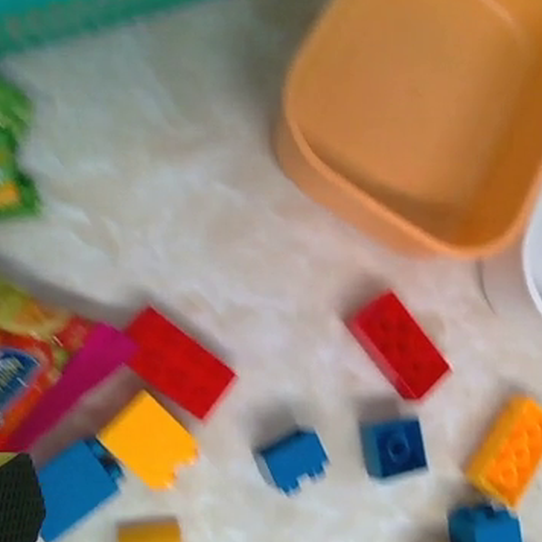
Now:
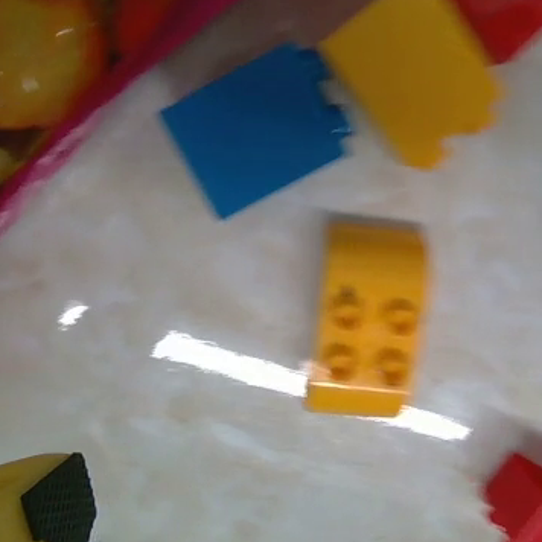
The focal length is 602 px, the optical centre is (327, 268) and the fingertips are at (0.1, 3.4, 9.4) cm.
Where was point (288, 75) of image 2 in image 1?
[82, 454]
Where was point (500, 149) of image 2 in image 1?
[214, 462]
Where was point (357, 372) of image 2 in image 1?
out of view
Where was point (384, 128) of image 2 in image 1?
[137, 473]
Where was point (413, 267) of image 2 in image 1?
out of view
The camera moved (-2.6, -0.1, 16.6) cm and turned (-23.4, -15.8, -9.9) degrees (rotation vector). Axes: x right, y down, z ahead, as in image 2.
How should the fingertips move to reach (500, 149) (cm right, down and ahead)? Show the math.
In image 1: (214, 462)
Lens distortion: small
Corrected for the turn = (214, 462) rotated by (23.4, 15.8, 9.9) degrees = (375, 201)
Parallax in x = 375 - 500 = -125 px
Pixels from centre = 375 - 327 = 48 px
Depth = (focal length * move right - pixels from centre * move ahead) / parallax = (602 * (-2.6) - 48 * 16.6) / (-125) = (-1565.2 - 796.8) / (-125) = -2362 / (-125) = 18.9 cm
Right of the camera = (x - centre x) * depth / focal length = (500 - 327) * 18.9 / 602 = 5.4 cm
Down from the camera = (y - centre y) * depth / focal length = (149 - 268) * 18.9 / 602 = -3.7 cm
From the fingertips = (right, down, depth) - fingertips = (5.4, -3.7, 18.9) - (0.1, 3.4, 9.4) = (5.3, -7.1, 9.5) cm
Would the fingertips close on that exact spot? no
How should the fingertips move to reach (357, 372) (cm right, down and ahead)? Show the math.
In image 1: out of view, so can't triangulate
Estimated depth ≈ 18.2 cm
Right of the camera = (x - centre x) * depth / focal length = (357 - 327) * 18.2 / 602 = 0.9 cm
Down from the camera = (y - centre y) * depth / focal length = (372 - 268) * 18.2 / 602 = 3.1 cm
From the fingertips = (right, down, depth) - fingertips = (0.9, 3.1, 18.2) - (0.1, 3.4, 9.4) = (0.8, -0.3, 8.8) cm
Would the fingertips close on that exact spot? no
